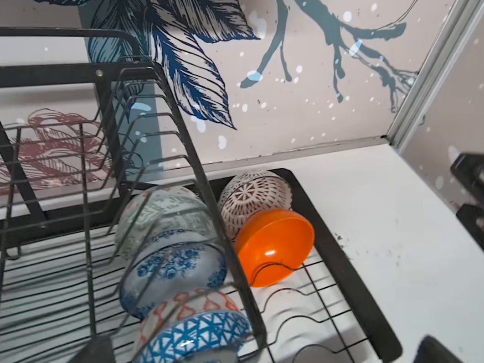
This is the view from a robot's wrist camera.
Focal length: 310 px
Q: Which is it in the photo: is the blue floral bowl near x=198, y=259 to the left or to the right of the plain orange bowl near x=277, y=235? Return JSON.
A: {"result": "left"}
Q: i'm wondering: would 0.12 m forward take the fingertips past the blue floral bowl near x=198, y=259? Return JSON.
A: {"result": false}
